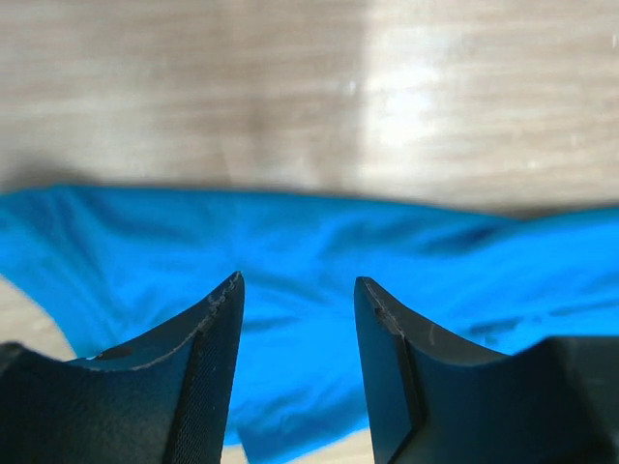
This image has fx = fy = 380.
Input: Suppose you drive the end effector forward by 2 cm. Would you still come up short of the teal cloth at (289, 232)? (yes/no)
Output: Yes.
